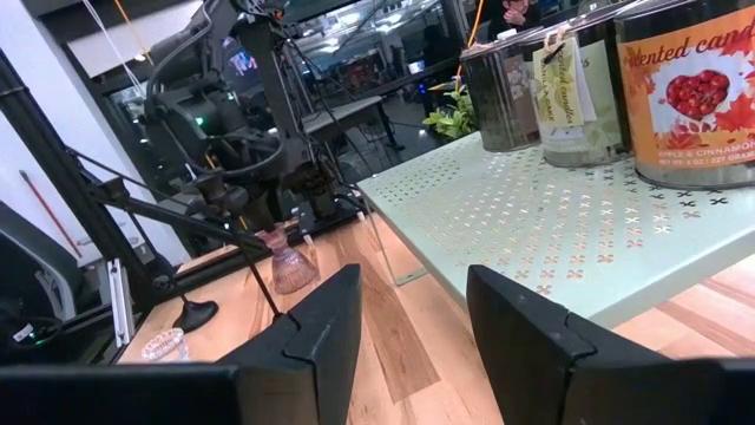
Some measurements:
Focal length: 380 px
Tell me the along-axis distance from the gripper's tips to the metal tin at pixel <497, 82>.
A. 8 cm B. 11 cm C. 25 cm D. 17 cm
C.
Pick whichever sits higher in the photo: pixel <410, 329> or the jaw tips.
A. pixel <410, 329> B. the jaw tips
B.
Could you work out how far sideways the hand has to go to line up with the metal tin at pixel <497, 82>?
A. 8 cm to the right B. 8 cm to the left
A.
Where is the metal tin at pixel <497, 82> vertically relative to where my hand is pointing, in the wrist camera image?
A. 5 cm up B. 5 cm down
A.
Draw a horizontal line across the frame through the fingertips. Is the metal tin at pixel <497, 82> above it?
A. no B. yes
B.
